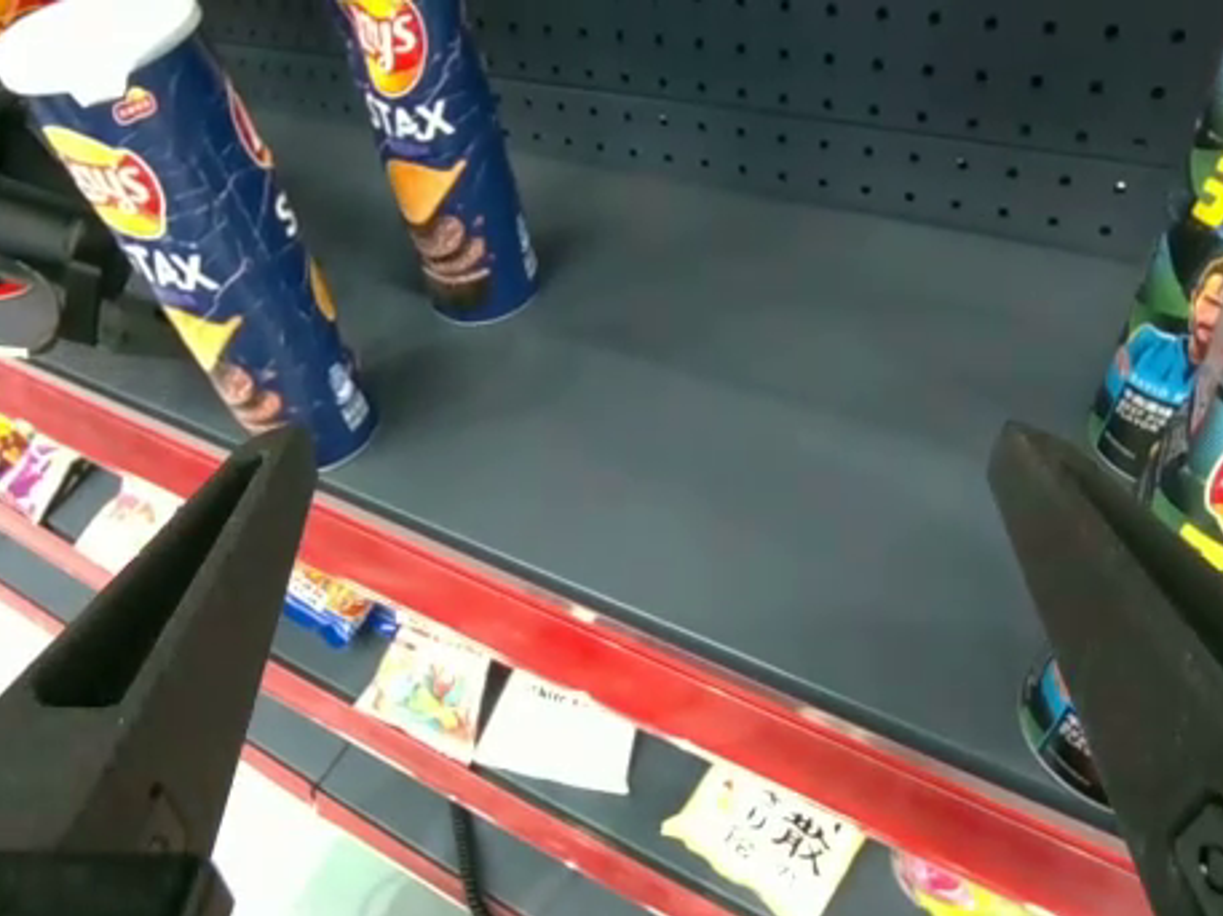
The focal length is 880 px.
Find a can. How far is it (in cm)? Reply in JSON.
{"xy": [140, 111], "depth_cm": 28.4}
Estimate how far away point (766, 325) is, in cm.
44.4
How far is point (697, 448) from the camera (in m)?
0.398
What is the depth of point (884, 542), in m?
0.352
